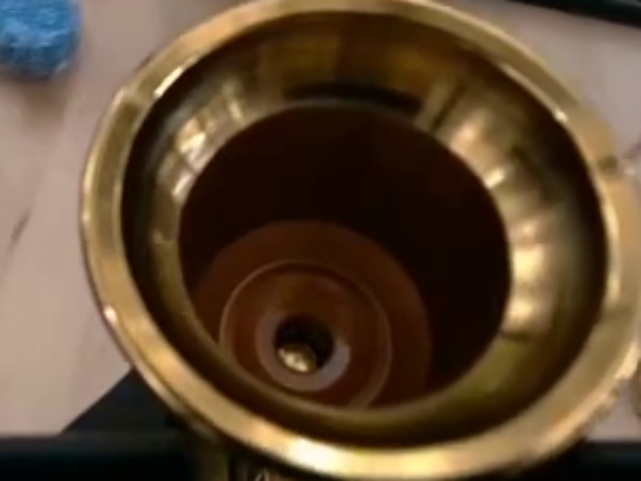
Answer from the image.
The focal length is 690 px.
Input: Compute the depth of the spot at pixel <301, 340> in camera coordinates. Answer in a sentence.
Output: The z-distance from the camera to the spot at pixel <301, 340> is 0.094 m.
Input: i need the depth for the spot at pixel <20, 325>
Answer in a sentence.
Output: The camera depth at the spot at pixel <20, 325> is 0.337 m.
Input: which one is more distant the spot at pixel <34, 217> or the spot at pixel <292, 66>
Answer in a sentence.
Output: Comparing how far the spot at pixel <34, 217> and the spot at pixel <292, 66> are from the camera, the farther is the spot at pixel <34, 217>.
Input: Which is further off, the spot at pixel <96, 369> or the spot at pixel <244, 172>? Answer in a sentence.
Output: Of the two, the spot at pixel <96, 369> and the spot at pixel <244, 172>, the farther is the spot at pixel <96, 369>.
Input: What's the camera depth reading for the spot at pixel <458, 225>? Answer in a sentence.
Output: The spot at pixel <458, 225> has a depth from the camera of 0.087 m.
